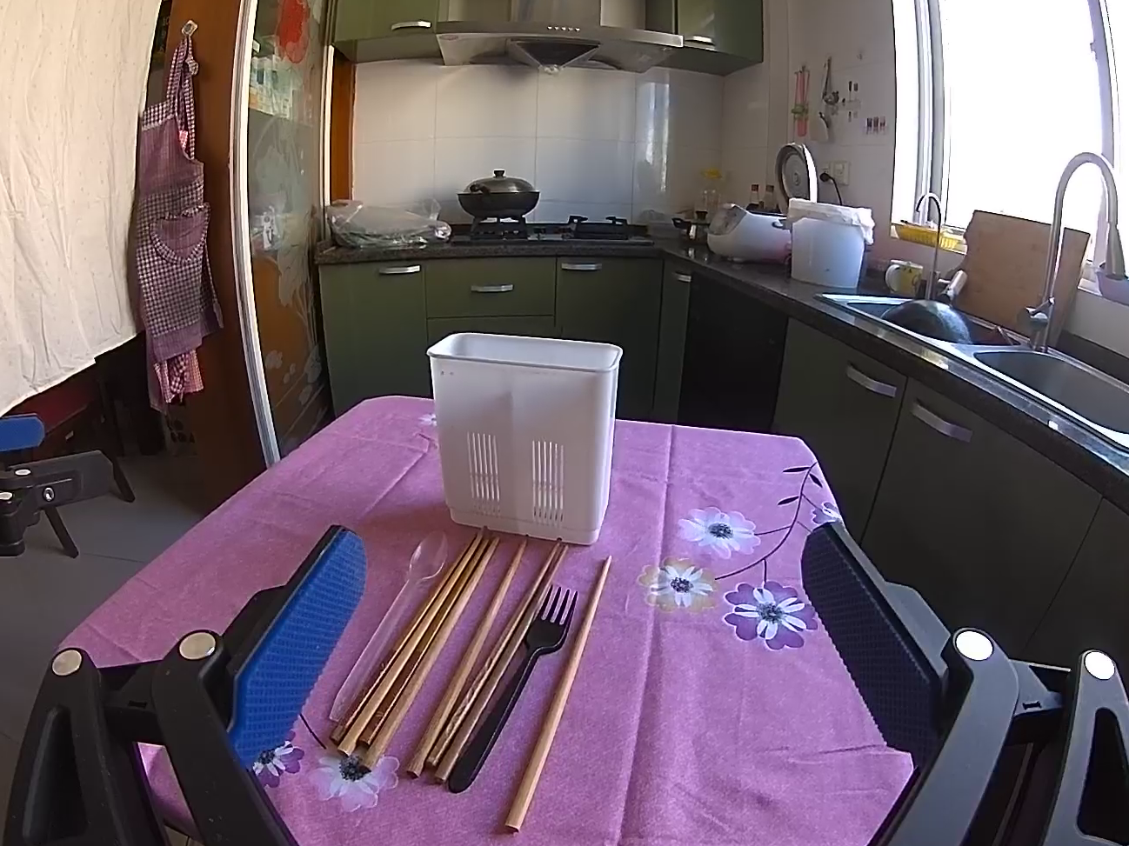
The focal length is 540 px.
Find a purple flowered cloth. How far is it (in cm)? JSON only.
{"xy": [718, 776], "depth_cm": 22.7}
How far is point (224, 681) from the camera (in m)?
0.06
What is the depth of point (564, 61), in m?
1.91
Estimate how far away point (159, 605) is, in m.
0.30
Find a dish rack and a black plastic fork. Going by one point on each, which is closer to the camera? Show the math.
Dish rack: at (525, 410), depth: about 39.0 cm
Black plastic fork: at (549, 626), depth: about 33.9 cm
Comparison: 33.9 < 39.0
Closer to the camera: black plastic fork
